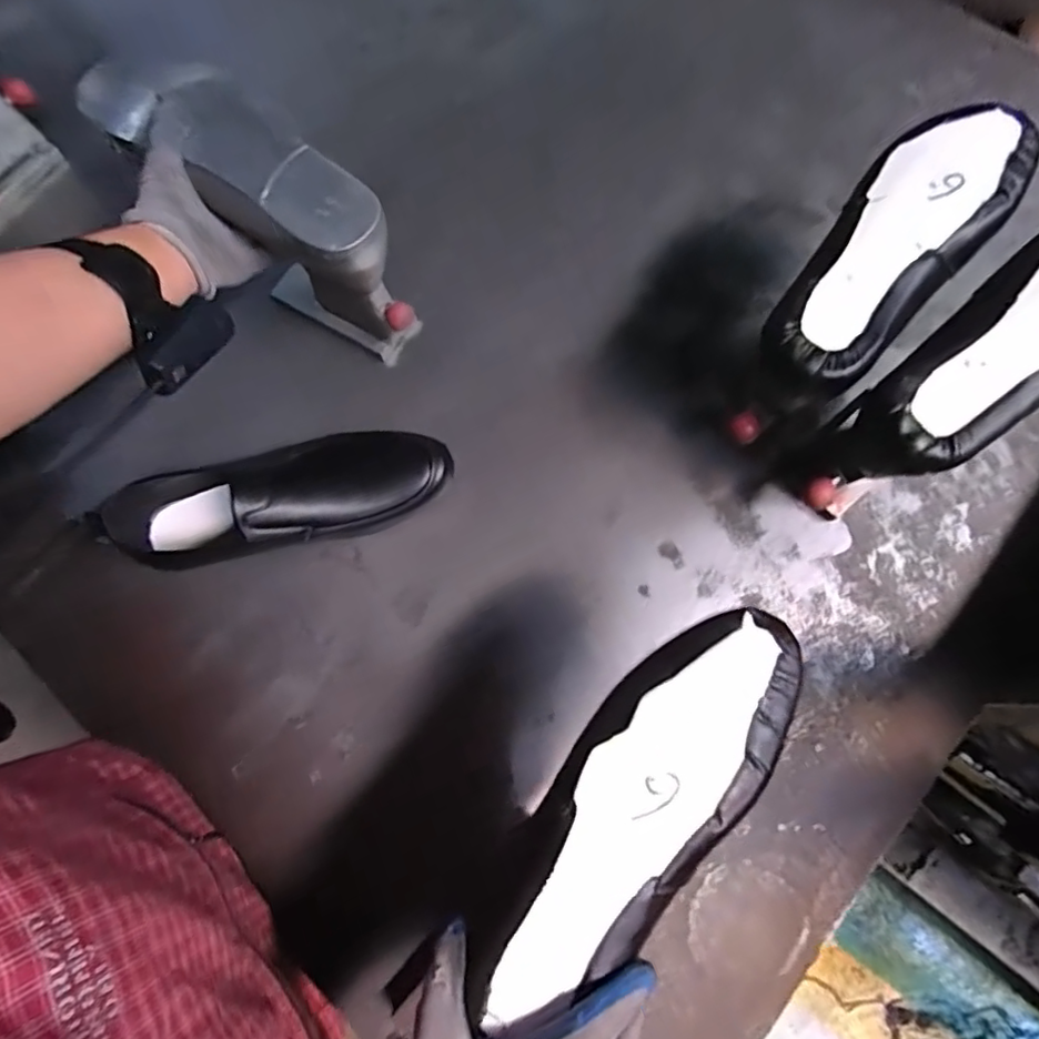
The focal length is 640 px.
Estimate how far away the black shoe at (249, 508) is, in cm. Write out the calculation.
Opposite edges: (95, 531), (452, 455)
Physical span parallel to the image plane ~ 32.4 cm
Span in the image = sqrt((452 - 95)**2 + (531 - 455)**2) = 365 px
Distance from the camera = focal length * physical span / span in the image = 640 * 32.4 / 365 = 56.8 cm
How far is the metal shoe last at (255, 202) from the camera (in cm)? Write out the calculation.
Opposite edges: (97, 63), (400, 354)
Physical span parallel to the image plane ~ 37.3 cm
Span in the image = sqrt((400 - 97)**2 + (354 - 63)**2) = 420 px
Distance from the camera = focal length * physical span / span in the image = 640 * 37.3 / 420 = 56.8 cm
